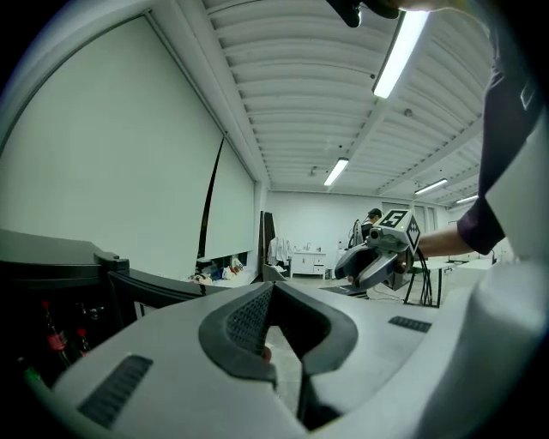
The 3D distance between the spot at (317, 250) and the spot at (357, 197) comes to 2.30m.
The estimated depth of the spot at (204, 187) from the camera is 1.43m.
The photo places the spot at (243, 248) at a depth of 2.70m.
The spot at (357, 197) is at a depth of 3.97m.
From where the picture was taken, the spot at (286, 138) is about 2.16m away.
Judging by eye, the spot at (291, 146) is 2.36m from the camera.
